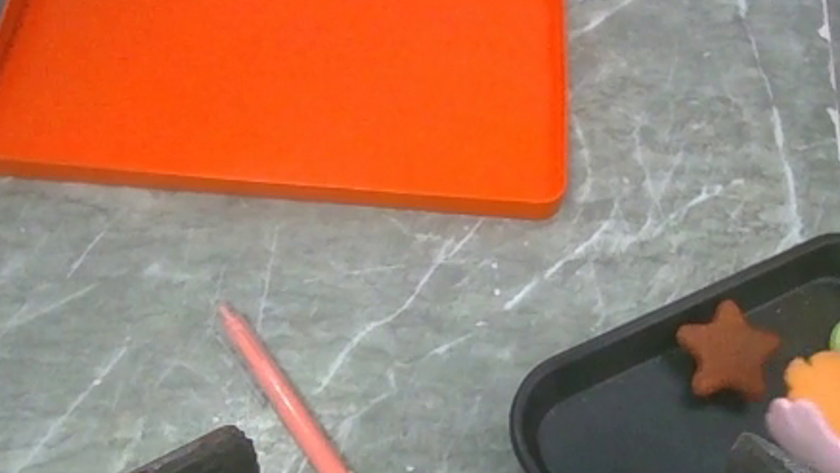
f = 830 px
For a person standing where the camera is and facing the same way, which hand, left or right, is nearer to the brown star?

right

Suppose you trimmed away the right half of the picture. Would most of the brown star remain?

no

